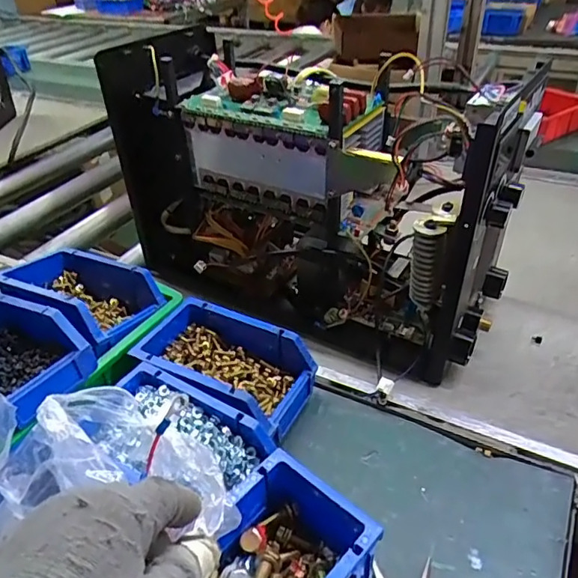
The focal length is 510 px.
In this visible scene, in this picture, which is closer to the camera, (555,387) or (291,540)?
(291,540)

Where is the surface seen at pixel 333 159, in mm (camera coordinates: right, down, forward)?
(47, -135, 536)

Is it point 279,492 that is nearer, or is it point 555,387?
point 279,492

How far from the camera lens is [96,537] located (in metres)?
0.198

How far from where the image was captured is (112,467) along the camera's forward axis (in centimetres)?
30.6

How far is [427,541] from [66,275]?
476mm

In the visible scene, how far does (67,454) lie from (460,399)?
407 millimetres

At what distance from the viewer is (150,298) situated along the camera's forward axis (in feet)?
1.869

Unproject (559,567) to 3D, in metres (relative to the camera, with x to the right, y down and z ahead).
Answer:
(0.208, 0.214, 0.394)

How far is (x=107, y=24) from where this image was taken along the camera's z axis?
2237 millimetres

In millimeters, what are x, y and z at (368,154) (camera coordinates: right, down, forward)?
(80, -134, 512)

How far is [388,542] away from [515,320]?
348 mm

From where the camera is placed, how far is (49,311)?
1.518 feet

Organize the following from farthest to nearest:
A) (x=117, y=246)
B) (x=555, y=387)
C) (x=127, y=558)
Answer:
(x=117, y=246) > (x=555, y=387) > (x=127, y=558)

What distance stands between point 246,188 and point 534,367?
39.9 centimetres

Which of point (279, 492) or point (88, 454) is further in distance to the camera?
point (279, 492)

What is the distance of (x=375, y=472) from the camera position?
470mm

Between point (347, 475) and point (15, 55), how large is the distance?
169.3cm

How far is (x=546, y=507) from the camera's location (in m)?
0.432

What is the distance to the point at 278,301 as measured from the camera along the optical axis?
0.686 m

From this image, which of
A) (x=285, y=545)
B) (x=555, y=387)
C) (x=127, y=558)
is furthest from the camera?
(x=555, y=387)

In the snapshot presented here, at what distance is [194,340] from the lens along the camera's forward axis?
1.798 feet

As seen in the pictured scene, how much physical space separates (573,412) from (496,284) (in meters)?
0.179
